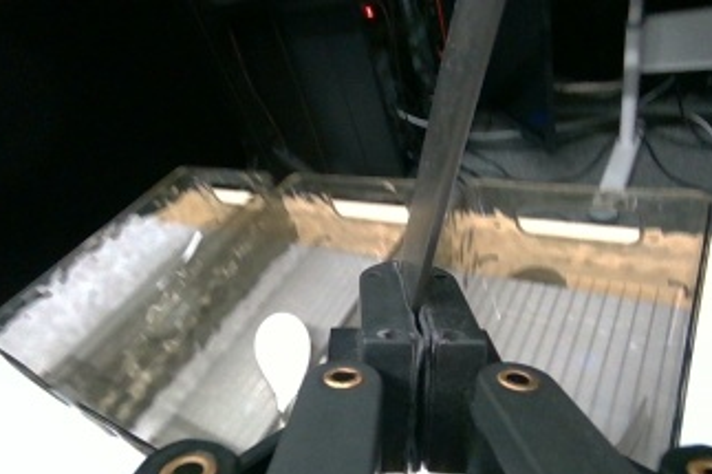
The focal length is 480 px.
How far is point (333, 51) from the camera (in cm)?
138.5
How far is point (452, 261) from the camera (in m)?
0.397
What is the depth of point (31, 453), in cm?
40.0
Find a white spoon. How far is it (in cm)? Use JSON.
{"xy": [281, 336], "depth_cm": 38.0}
